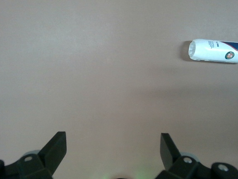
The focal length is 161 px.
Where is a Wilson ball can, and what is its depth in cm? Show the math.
Pixel: (221, 51)
Edges: (221, 62), (222, 41)
Apparent span = √((222 - 221)² + (62 - 41)²) = 21 px
Actual span ≈ 6.9 cm
Distance from the camera = focal length × actual span / apparent span = 161 × 6.9 / 21 = 52.9 cm
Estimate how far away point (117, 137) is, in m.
0.676
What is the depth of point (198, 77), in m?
0.630
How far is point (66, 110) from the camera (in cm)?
65.6
